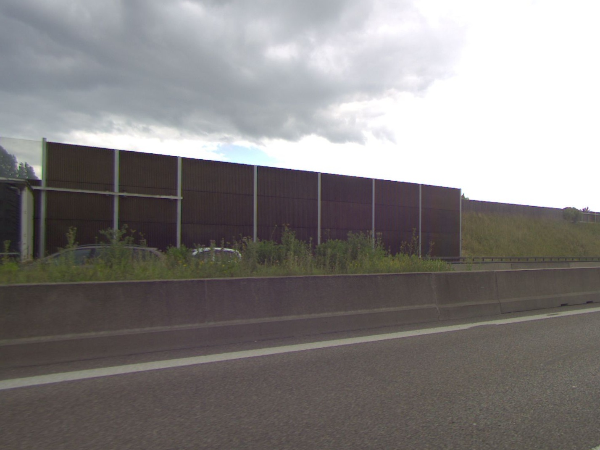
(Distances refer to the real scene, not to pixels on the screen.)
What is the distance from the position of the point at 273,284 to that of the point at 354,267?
2.02 metres

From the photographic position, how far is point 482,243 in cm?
4599

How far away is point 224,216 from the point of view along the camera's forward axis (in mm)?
27524

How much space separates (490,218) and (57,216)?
1993 inches

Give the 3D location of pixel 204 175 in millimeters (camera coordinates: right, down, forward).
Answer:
(-6057, -3068, 27090)

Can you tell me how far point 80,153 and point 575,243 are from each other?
58225 mm

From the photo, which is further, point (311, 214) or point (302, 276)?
point (311, 214)

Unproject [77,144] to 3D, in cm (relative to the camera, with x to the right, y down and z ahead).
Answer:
(-1230, -429, 2400)

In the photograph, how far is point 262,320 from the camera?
6222 millimetres

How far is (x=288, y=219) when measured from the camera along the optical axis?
97.3ft

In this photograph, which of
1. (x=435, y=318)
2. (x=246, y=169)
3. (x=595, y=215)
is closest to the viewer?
(x=435, y=318)

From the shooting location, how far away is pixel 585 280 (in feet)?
34.6

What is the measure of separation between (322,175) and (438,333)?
82.0 ft

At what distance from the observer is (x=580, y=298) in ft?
33.6

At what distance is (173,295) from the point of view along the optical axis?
5813 mm

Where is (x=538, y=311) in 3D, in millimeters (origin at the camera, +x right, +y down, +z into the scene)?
(5232, 1826, 8706)

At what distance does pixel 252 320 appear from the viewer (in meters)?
6.21

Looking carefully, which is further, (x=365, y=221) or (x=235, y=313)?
(x=365, y=221)

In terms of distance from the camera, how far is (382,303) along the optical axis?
7.40 meters

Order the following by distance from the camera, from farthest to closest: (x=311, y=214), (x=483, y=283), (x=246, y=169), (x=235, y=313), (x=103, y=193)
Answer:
(x=311, y=214) → (x=246, y=169) → (x=103, y=193) → (x=483, y=283) → (x=235, y=313)

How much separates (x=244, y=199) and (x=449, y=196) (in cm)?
1949

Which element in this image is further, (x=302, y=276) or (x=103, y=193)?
(x=103, y=193)

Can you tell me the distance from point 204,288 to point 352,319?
2530 millimetres
